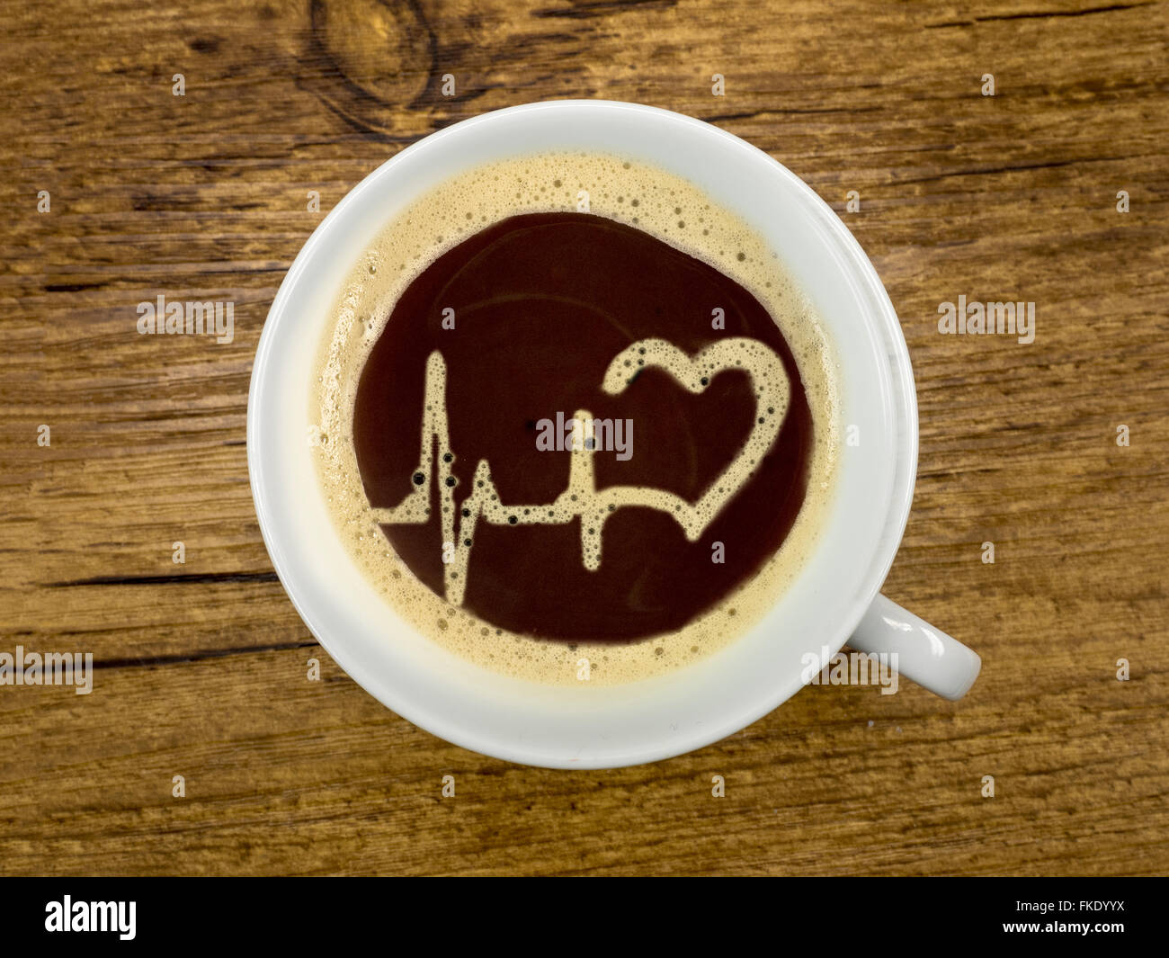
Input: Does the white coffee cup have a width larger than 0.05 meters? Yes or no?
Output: Yes.
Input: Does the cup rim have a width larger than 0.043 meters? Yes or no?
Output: Yes.
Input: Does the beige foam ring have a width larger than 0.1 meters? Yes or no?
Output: No.
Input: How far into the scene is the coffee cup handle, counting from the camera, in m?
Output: 0.166 meters.
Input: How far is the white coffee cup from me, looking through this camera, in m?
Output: 0.176 meters.
